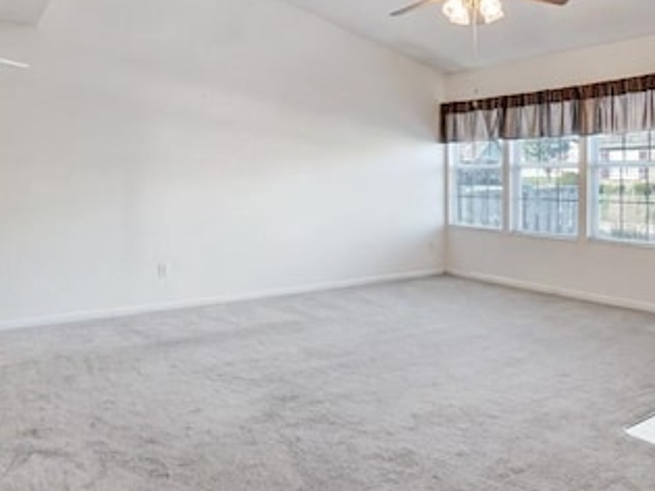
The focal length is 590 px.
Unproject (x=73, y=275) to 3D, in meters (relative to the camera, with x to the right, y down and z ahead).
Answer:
(-2.13, 0.23, 5.39)

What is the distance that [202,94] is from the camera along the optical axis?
5765mm

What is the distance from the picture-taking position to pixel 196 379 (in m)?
3.81

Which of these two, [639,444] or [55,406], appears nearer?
[639,444]

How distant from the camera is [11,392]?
3.69 metres

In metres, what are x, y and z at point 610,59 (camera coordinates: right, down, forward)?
(2.74, -1.81, 5.29)

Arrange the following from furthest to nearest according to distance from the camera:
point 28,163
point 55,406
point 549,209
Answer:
1. point 549,209
2. point 28,163
3. point 55,406

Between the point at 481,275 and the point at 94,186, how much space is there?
4287mm

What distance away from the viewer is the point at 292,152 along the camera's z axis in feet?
20.7

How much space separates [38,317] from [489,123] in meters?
4.87

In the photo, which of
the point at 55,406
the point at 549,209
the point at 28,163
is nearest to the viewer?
the point at 55,406

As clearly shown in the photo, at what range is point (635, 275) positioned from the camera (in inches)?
207

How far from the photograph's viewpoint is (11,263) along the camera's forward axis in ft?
16.9

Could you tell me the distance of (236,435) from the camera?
2971mm

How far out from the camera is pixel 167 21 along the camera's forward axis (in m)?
5.49

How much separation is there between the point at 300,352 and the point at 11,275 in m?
2.55

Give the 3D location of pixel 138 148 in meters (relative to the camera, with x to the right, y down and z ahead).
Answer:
(-1.68, -0.90, 5.53)

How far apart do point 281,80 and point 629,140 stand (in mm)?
3546

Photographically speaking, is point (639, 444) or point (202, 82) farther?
point (202, 82)

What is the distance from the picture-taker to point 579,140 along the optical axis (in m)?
5.72

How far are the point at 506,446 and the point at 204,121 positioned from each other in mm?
4259

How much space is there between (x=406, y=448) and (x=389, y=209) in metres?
4.53

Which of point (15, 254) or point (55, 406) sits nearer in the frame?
point (55, 406)
